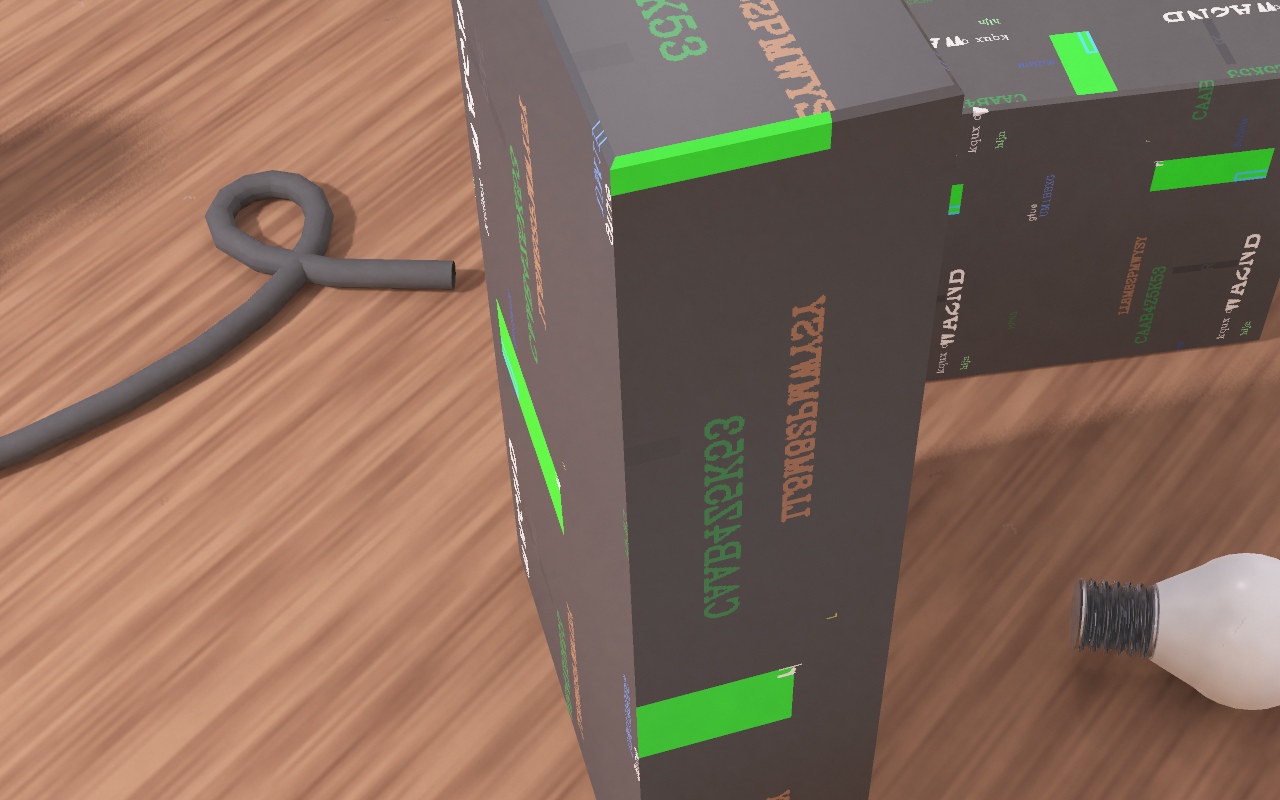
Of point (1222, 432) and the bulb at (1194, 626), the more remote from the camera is point (1222, 432).
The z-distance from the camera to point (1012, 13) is 14.2 inches.
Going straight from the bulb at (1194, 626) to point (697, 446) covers 6.0 inches.
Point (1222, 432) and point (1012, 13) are 3.9 inches apart.
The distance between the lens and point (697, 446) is 8.3 inches.
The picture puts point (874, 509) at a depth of 9.1 inches.
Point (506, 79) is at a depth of 9.1 inches.
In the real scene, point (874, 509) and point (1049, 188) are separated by 5.8 inches, point to point.
